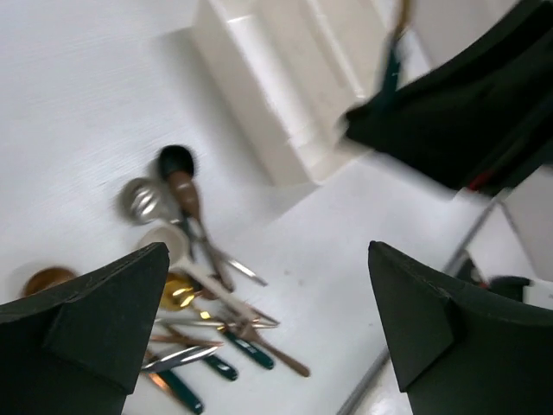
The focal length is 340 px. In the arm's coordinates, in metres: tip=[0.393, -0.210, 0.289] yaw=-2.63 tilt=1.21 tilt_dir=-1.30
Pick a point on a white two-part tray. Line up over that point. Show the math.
White two-part tray: at (285, 78)
Going straight down, the gripper lands at: (146, 280)
Offset right in the picture ≈ 0.169 m
Offset up in the picture ≈ 0.301 m
Picture right, in the arm's axes = (cos(yaw), sin(yaw)) = (cos(-2.63), sin(-2.63)) = (-0.872, -0.490)
Picture up, in the arm's axes = (-sin(yaw), cos(yaw)) = (0.490, -0.872)
Move = offset right × picture right + offset up × picture up = 0.169 × (-0.872, -0.490) + 0.301 × (0.490, -0.872) = (0.000, -0.345) m
Target = tip + move = (0.393, -0.210) + (0.000, -0.345) = (0.393, -0.555) m
Length of the move = √(0.000² + (-0.345)²) = 0.345 m
Lined up already (within 0.02 m)? 0.345 ≥ 0.02, so no
